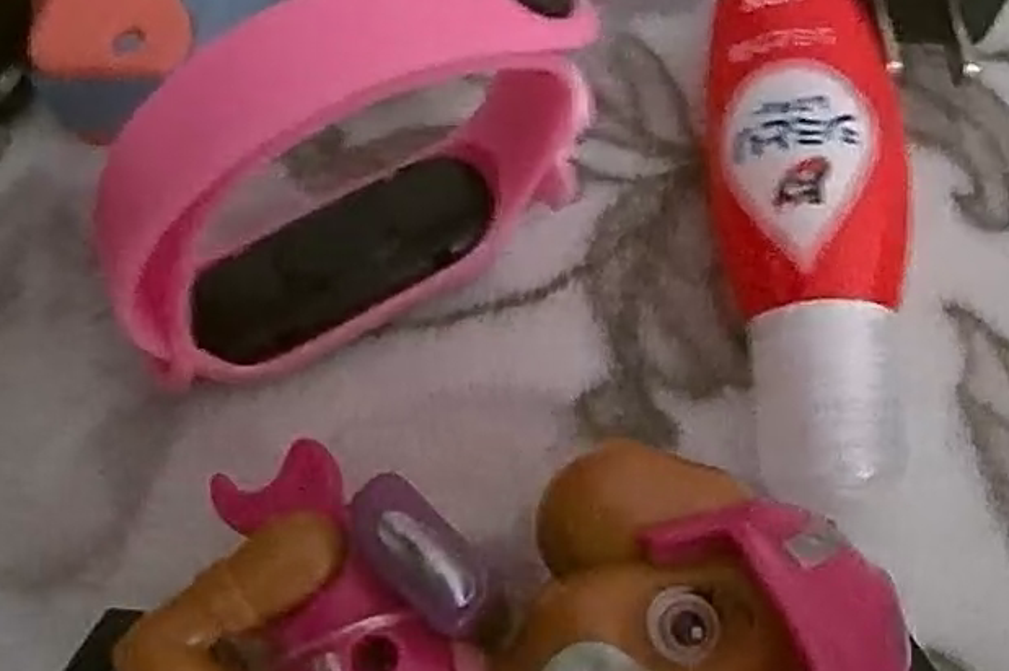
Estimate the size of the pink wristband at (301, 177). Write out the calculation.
Physical size ≈ 6.1 cm
Edges: (107, 283), (595, 18)
Size in pixels = √((595 - 107)² + (283 - 18)²) = 555 px
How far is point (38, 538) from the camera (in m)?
0.13
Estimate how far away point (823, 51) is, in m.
0.13
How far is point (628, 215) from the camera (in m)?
0.14
